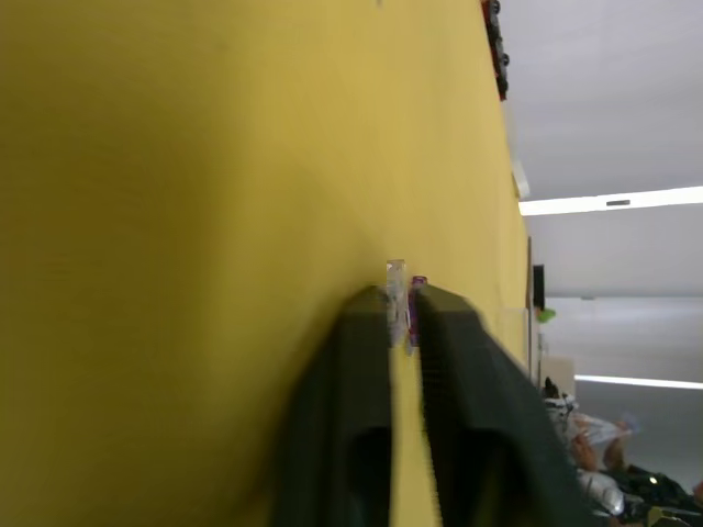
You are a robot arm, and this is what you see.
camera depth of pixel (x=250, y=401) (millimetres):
66
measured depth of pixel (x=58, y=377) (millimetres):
45
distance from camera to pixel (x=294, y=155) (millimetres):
78
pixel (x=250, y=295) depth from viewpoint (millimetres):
67
